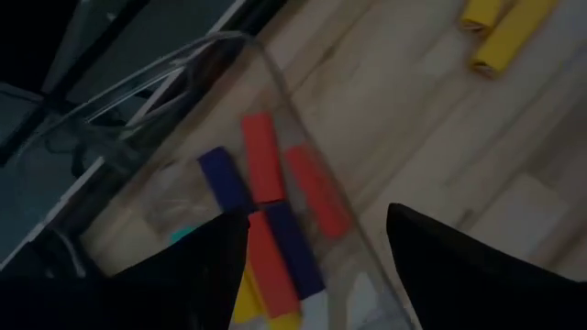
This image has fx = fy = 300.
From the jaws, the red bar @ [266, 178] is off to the left as seen in the photo.
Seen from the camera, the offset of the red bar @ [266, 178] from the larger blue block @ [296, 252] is 2.4cm to the left, 5.7cm up and 1.1cm forward.
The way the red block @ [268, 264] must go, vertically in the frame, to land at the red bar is up.
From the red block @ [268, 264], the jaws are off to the right as seen in the photo.
